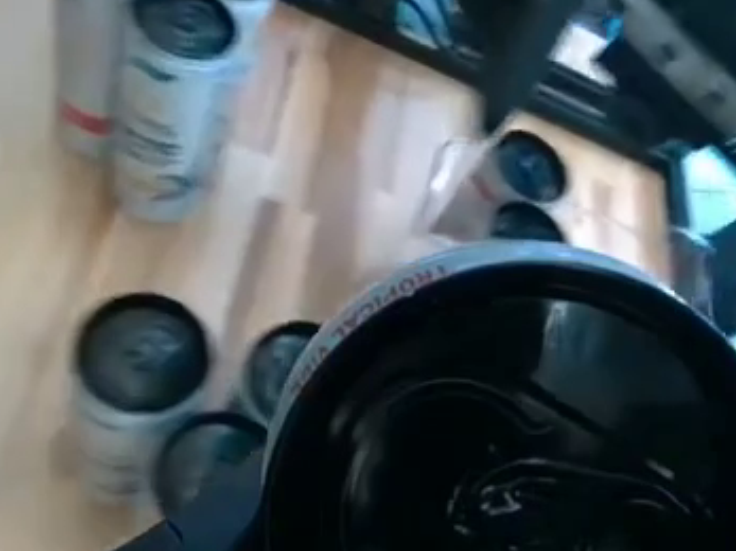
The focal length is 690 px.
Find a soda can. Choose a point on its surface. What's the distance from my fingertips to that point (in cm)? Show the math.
Where the fingertips would meet: pixel (503, 458), depth ≈ 10.9 cm
Soda can: pixel (145, 354), depth ≈ 27.9 cm
Ahead = object depth - fingertip depth = 27.9 - 10.9 = 17.0 cm
Right of the fingertips ≈ -12.9 cm
Down from the fingertips ≈ -1.3 cm
Distance = √(ahead² + right² + down²) = √(17.0² + (-12.9)² + (-1.3)²) = 21.4 cm
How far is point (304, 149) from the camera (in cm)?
56.0
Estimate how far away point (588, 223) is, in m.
0.679
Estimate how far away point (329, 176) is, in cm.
56.1
